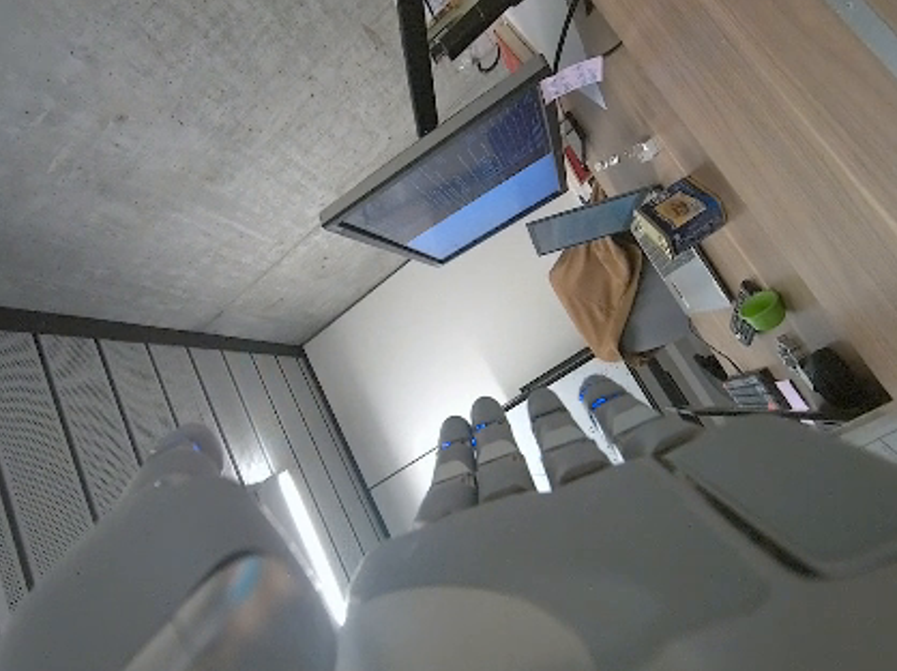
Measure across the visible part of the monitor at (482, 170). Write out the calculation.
Physical span ≈ 36.8 cm
Edge pixels: (378, 245), (556, 119)
Apparent span = sqrt((556 - 378)^2 + (245 - 119)^2) = 218 px
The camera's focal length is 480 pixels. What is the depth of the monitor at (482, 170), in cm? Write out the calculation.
Distance from the camera = focal length * physical span / apparent span = 480 * 36.8 / 218 = 81.0 cm
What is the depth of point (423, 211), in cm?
89.5
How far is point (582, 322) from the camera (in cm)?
189.5
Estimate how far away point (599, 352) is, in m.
1.903
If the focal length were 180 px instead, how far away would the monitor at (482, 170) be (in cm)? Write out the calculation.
Distance from the camera = focal length * physical span / apparent span = 180 * 36.8 / 218 = 30.4 cm
